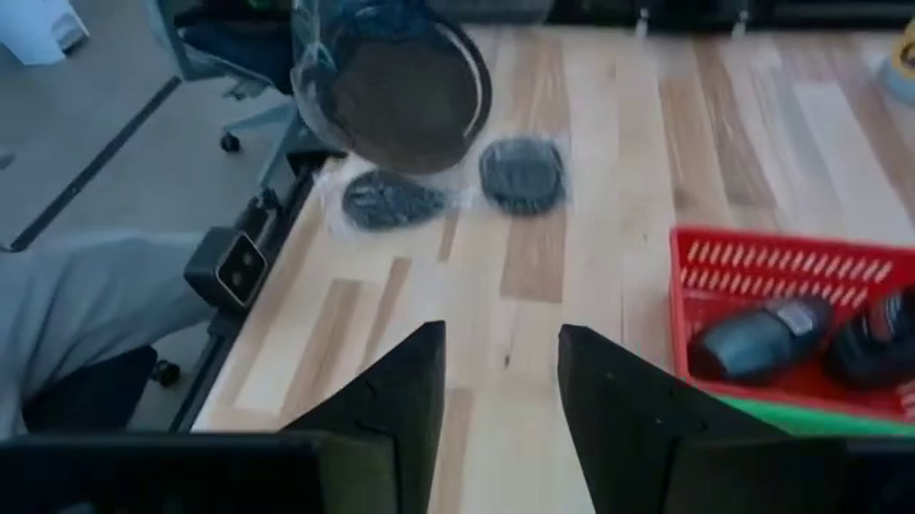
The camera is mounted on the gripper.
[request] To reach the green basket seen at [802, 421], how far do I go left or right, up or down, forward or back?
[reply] The three-part move needed to put the fingertips on the green basket seen at [802, 421] is 16.0 centimeters to the right, 10.0 centimeters down and 9.0 centimeters forward.
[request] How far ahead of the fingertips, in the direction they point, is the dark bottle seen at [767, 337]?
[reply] The along-axis distance from the fingertips to the dark bottle seen at [767, 337] works out to 14.1 centimeters.
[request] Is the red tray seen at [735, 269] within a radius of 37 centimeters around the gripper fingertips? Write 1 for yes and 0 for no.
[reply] 1
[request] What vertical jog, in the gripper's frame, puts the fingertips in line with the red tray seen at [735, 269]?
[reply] For the arm to point straight at the red tray seen at [735, 269], its up/down shift in the tool frame is 6.1 centimeters down.
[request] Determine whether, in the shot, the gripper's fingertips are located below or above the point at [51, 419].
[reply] In the shot, the gripper's fingertips are above the point at [51, 419].
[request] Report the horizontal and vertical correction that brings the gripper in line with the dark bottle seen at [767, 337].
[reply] The in-plane displacement between the gripper axis and the dark bottle seen at [767, 337] amounts to 17.0 centimeters to the right and 8.2 centimeters down.
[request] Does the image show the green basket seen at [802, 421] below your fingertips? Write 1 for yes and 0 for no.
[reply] 1.
